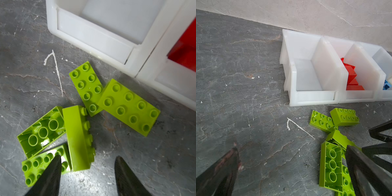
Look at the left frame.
Q1. Compute the distance from the fingertips to the studs-up brick at (37, 166). Tell me briefly.
A1. 8.9 cm in a straight line.

